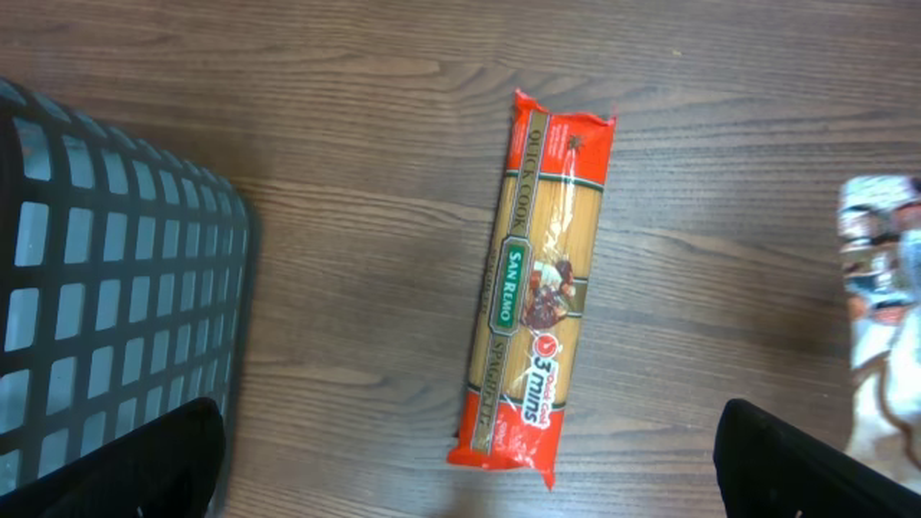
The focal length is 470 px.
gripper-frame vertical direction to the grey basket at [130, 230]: down
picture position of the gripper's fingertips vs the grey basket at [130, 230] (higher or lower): lower
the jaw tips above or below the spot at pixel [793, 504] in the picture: above
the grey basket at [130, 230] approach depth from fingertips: 16.1 cm
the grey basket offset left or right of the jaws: left by 18.0 cm
